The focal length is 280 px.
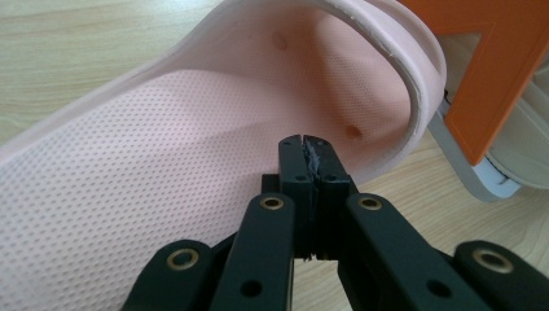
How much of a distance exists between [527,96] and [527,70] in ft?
0.109

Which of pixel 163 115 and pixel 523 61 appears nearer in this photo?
pixel 163 115

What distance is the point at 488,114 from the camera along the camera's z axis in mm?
171

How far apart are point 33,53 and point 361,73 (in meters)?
0.167

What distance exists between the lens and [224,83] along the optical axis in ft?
0.487

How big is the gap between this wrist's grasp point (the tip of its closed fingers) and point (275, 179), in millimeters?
23

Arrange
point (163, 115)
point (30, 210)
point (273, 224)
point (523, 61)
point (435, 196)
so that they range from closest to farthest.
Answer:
point (273, 224) < point (30, 210) < point (163, 115) < point (523, 61) < point (435, 196)

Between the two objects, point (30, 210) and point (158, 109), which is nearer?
point (30, 210)

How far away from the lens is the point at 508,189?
0.646 ft

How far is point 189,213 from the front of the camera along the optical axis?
0.109 meters

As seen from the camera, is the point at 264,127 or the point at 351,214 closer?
the point at 351,214

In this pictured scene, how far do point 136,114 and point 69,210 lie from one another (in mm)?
45

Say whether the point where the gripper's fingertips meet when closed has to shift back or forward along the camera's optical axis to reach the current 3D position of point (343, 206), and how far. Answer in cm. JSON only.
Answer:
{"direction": "back", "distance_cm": 3.6}

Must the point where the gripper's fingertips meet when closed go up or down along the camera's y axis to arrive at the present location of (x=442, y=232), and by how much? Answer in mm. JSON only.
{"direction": "down", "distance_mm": 41}

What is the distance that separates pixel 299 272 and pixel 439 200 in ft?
0.369

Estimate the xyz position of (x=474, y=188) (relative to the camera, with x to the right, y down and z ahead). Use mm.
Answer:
(139, 23, 194)

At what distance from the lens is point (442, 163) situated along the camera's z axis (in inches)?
7.80

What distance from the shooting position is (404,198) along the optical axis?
0.175 m

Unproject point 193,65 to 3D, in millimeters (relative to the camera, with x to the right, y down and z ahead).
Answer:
(-41, -46, 142)

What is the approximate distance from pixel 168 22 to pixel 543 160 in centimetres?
24.6

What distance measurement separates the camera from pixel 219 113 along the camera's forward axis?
5.47 inches

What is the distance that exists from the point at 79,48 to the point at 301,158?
12.4 centimetres

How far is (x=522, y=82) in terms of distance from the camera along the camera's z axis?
153 millimetres

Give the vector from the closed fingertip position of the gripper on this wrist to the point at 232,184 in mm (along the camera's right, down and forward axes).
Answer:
(-28, 5, 11)

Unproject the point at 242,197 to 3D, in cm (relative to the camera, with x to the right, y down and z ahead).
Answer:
(-1.4, 1.8, 12.3)

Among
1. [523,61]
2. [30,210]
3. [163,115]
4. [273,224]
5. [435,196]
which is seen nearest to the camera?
[273,224]

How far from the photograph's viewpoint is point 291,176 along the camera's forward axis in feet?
0.270
